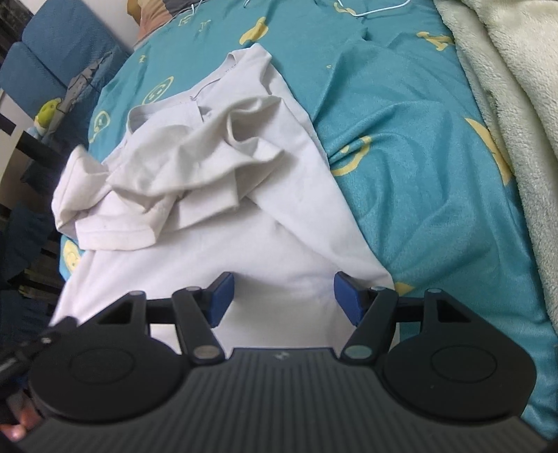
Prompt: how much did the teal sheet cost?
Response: can't tell from the photo

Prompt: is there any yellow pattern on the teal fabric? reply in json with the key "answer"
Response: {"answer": "yes"}

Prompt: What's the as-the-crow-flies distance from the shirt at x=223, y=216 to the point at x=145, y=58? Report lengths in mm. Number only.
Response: 603

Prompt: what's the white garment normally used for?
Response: wearing as clothing

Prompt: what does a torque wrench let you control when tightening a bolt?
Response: how much torque is applied

